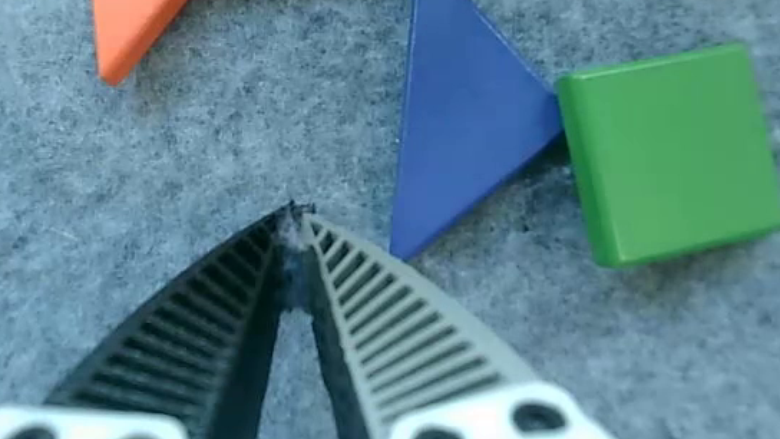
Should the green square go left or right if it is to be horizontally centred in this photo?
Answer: left
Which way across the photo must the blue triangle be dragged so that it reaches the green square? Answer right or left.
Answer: right
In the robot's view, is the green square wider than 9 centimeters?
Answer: nope
